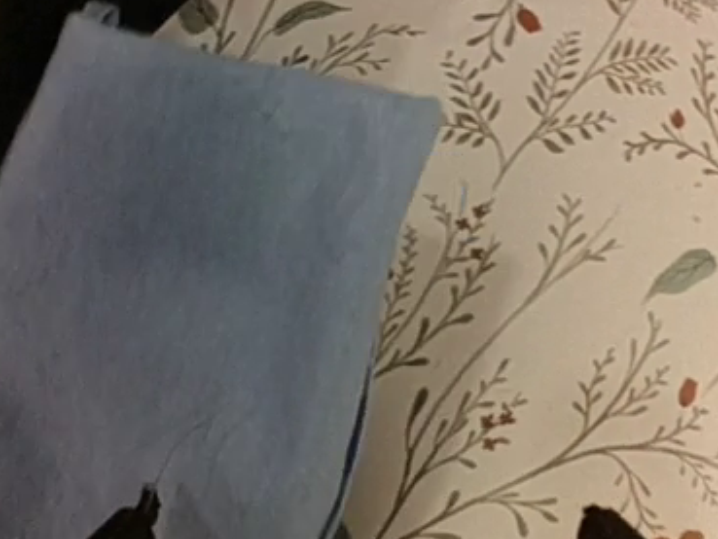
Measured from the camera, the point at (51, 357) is 5.2 inches away.
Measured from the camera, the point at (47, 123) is 4.5 inches away.
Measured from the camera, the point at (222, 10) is 8.9 inches away.
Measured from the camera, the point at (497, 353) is 7.2 inches away.
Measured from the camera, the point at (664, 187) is 7.4 inches away.
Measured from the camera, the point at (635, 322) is 7.1 inches away.
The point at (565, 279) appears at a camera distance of 7.3 inches.
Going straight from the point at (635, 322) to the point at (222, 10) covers 6.9 inches.
